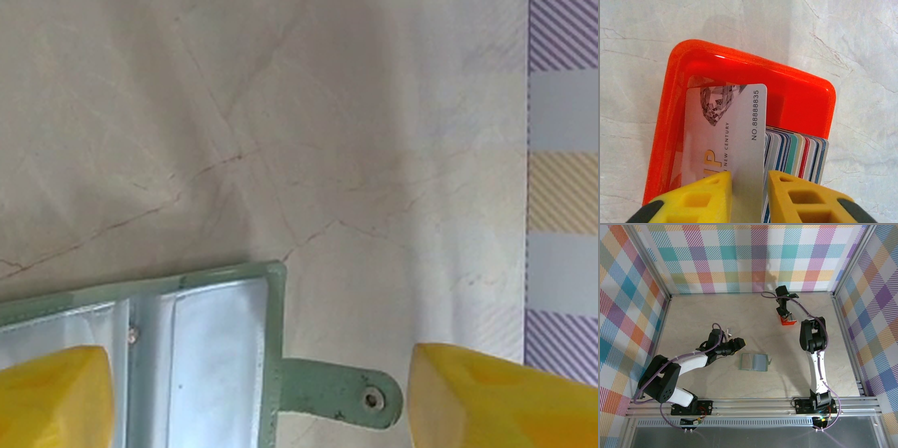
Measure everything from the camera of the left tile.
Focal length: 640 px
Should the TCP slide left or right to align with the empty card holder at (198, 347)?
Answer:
The empty card holder at (198, 347)? left.
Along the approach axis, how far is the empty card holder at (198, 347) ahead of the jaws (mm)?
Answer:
86 mm more.
